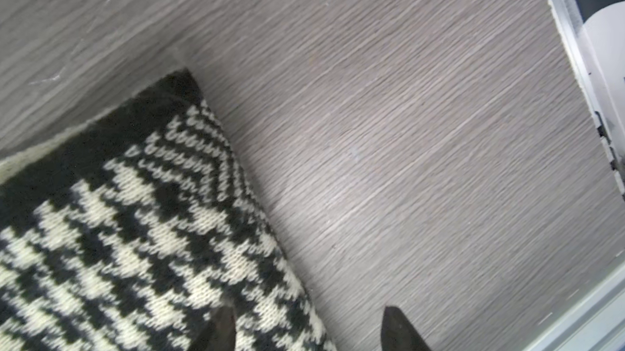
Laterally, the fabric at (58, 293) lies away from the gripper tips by 12 centimeters left.
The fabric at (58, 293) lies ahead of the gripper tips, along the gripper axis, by 3 centimeters.
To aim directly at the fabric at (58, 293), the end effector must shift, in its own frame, down.
